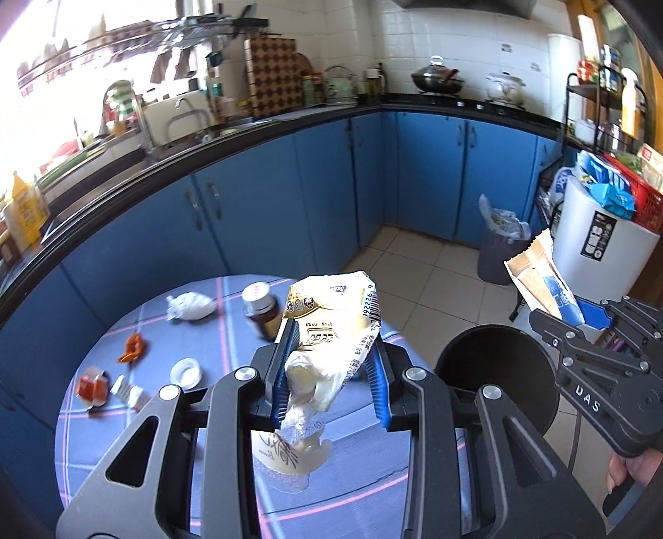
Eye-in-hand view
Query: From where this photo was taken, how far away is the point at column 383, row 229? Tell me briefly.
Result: The camera is 161.2 cm from the point at column 383, row 229.
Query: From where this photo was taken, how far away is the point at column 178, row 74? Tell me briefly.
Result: The camera is 71.0 cm from the point at column 178, row 74.
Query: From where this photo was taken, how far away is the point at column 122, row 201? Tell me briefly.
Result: The camera is 38.5 cm from the point at column 122, row 201.
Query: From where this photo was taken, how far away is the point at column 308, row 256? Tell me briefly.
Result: The camera is 101.9 cm from the point at column 308, row 256.
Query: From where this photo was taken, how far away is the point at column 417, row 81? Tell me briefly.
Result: The camera is 114.0 cm from the point at column 417, row 81.
